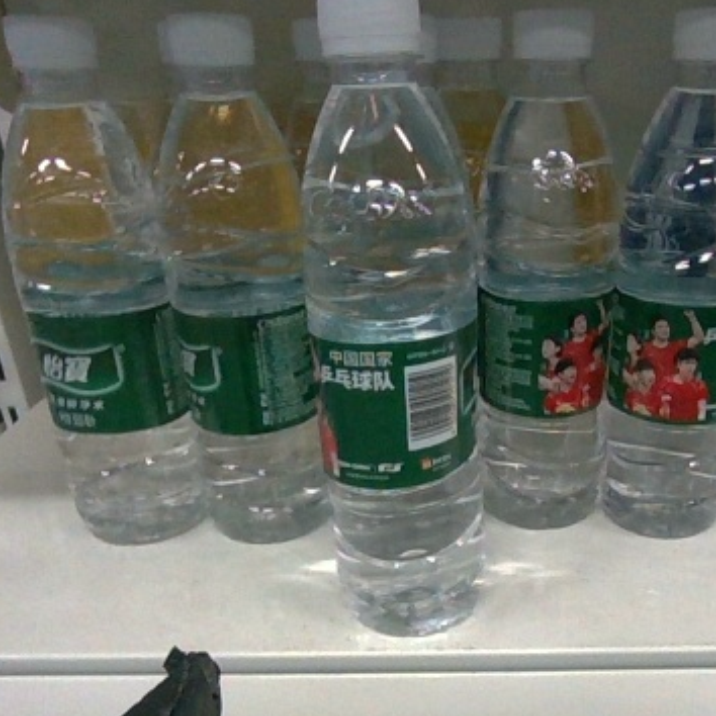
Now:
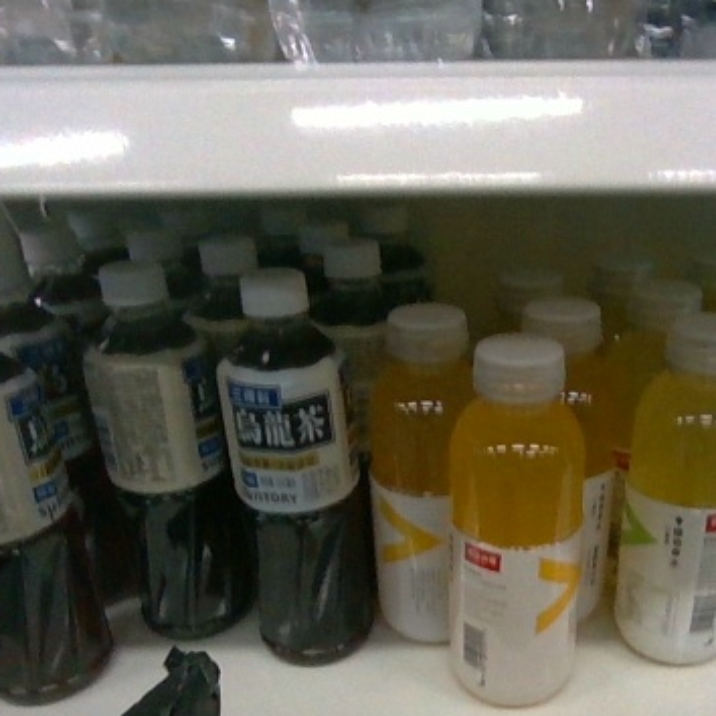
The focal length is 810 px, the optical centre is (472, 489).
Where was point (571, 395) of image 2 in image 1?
hidden
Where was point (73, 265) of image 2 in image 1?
hidden
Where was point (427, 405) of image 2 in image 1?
hidden
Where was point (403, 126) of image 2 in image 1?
[433, 687]
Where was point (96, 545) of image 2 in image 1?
out of view
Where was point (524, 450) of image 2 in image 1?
out of view
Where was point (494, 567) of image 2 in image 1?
out of view
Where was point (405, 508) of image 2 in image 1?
out of view
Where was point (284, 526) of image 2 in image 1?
out of view
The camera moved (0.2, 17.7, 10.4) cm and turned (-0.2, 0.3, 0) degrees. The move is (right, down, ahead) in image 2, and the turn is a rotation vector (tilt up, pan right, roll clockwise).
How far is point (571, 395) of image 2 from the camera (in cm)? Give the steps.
In image 1: hidden, so can't triangulate
Depth ~ 40.0 cm
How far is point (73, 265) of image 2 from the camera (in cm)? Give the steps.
In image 1: hidden, so can't triangulate
Depth ~ 47.6 cm
